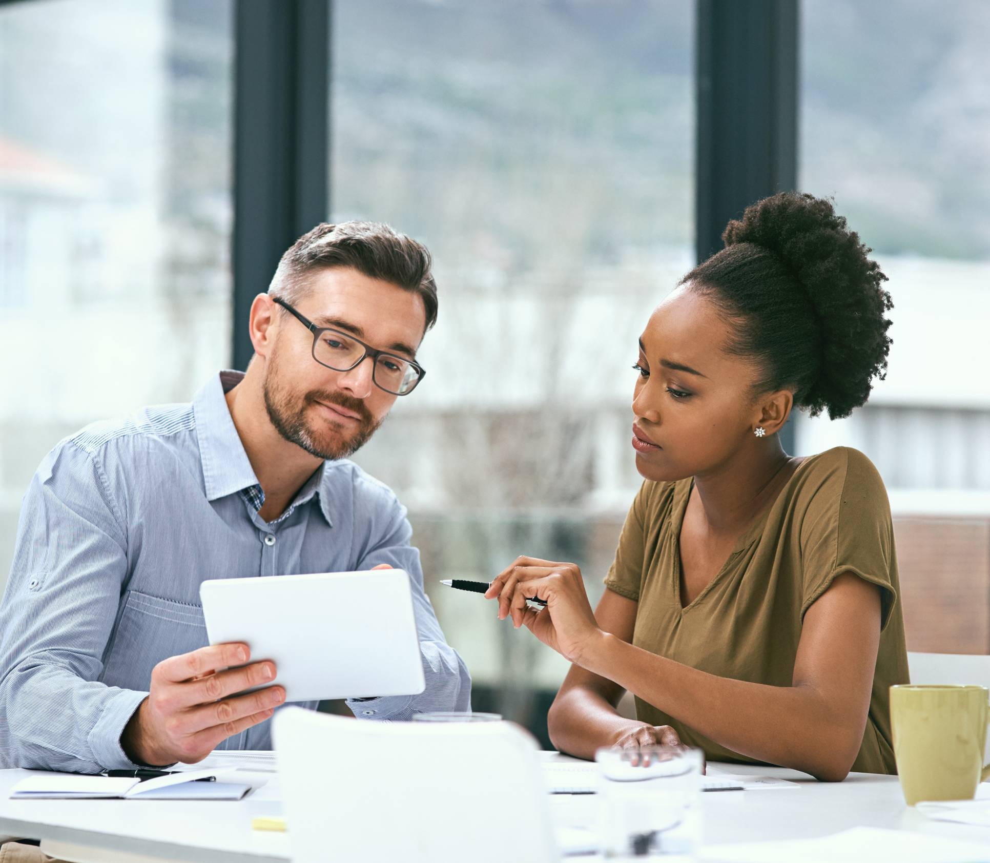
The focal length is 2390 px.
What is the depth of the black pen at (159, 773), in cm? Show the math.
Edge pixels: (104, 774), (214, 774)
Real size across the line of sight ≈ 10.1 cm
Apparent size = 214 - 104 = 110 px
Distance from the camera = focal length * real size / apparent size = 2390 * 10.1 / 110 = 219.4 cm
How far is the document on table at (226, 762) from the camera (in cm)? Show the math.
Edge pixels: (186, 766), (276, 770)
Real size across the line of sight ≈ 8.5 cm
Apparent size = sqrt((276 - 186)^2 + (770 - 766)^2) = 90 px
Distance from the camera = focal length * real size / apparent size = 2390 * 8.5 / 90 = 225.7 cm
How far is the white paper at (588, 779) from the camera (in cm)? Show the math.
Edge pixels: (546, 783), (796, 783)
Real size across the line of sight ≈ 22.6 cm
Apparent size = 796 - 546 = 250 px
Distance from the camera = focal length * real size / apparent size = 2390 * 22.6 / 250 = 216.1 cm
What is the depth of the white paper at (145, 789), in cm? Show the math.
Edge pixels: (15, 786), (250, 785)
Real size across the line of sight ≈ 20.5 cm
Apparent size = sqrt((250 - 15)^2 + (786 - 785)^2) = 235 px
Distance from the camera = focal length * real size / apparent size = 2390 * 20.5 / 235 = 208.5 cm
